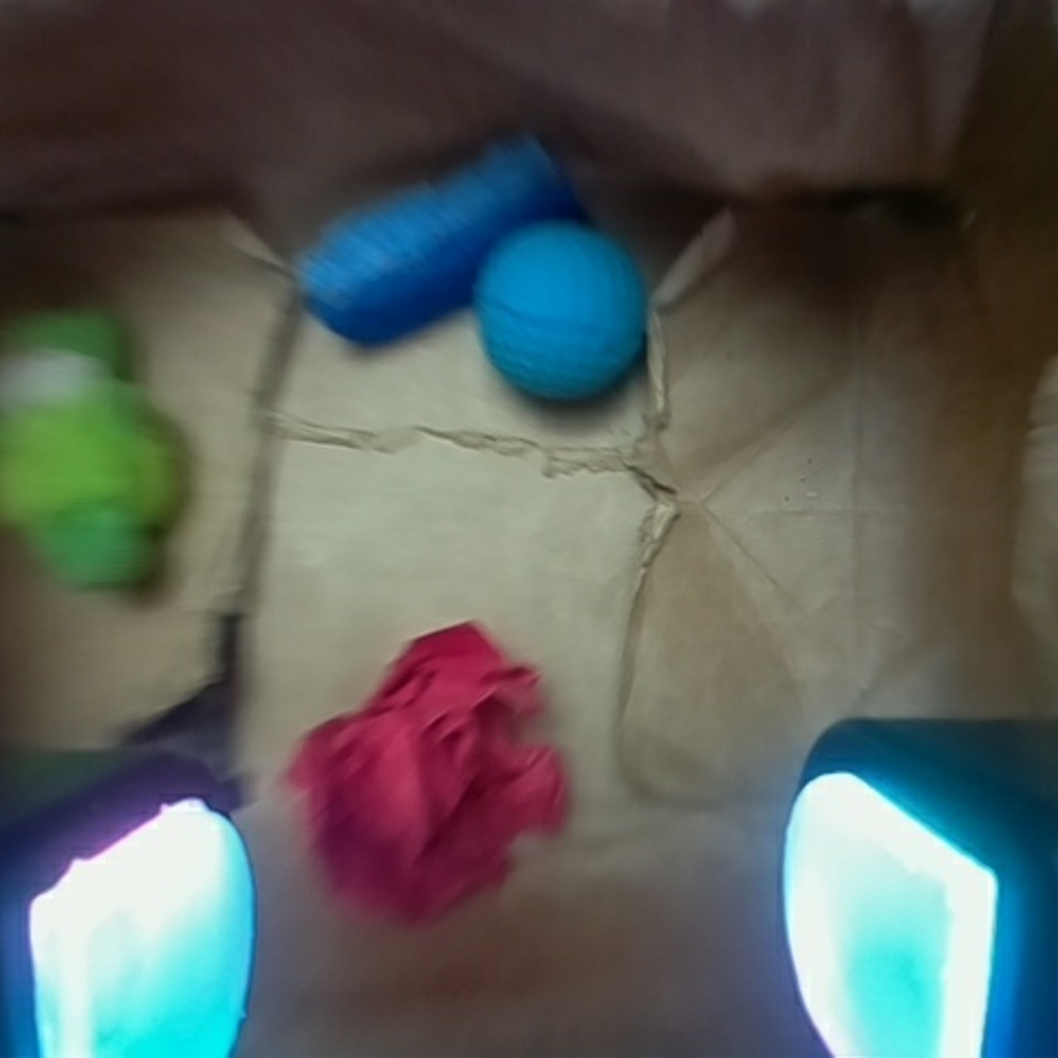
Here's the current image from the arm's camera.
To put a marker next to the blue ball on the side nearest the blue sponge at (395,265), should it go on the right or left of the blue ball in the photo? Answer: left
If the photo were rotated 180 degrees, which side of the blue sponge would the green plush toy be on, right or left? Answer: right
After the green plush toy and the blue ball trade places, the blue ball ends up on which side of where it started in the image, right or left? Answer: left
